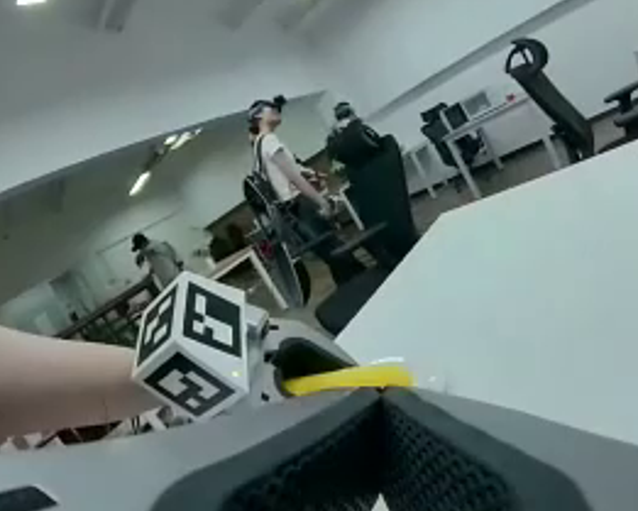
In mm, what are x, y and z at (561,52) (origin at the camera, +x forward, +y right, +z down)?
(3202, 2672, -2256)

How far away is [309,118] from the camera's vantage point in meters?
5.59

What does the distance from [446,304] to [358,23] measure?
5.15m

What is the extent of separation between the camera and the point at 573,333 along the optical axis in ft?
0.89

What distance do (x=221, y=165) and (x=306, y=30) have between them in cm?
243.7

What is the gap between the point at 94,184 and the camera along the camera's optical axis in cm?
506.7

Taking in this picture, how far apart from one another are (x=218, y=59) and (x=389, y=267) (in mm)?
3705

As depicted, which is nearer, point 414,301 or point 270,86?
point 414,301

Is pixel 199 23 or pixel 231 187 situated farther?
pixel 231 187

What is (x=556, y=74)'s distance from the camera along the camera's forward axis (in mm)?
3364

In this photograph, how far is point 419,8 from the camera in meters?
3.87

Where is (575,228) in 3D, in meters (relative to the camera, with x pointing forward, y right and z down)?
(0.407, 0.330, -0.028)

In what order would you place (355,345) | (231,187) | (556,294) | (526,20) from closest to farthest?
(556,294)
(355,345)
(526,20)
(231,187)

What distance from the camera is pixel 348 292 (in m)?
1.77

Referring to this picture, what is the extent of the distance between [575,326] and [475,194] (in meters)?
3.54

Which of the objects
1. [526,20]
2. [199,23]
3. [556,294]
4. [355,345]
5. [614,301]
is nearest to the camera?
[614,301]

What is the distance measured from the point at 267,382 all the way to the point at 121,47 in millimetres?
4245

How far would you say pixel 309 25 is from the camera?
4.89 meters

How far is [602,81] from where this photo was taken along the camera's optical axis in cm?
306.8

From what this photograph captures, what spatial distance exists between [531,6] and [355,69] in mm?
2535

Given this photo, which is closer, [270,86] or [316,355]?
[316,355]

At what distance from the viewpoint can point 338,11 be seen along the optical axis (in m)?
4.52

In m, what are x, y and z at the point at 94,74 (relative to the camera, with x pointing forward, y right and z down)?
(3.139, -2.234, -1.662)
